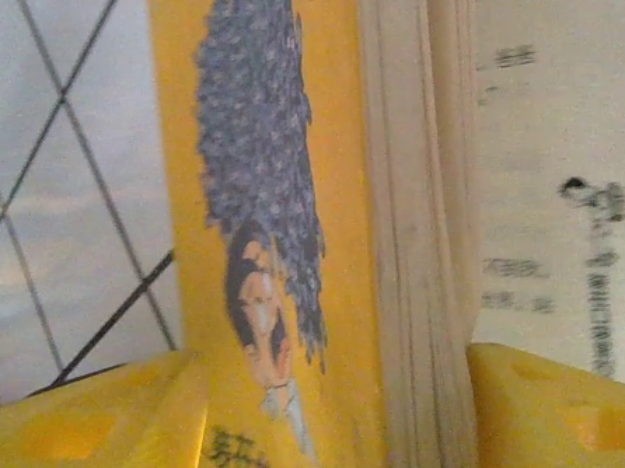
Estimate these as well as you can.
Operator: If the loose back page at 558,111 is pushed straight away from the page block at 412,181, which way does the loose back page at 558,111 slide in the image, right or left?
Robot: right
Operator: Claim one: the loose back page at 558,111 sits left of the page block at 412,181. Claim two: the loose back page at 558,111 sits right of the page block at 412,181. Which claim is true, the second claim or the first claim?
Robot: the second claim
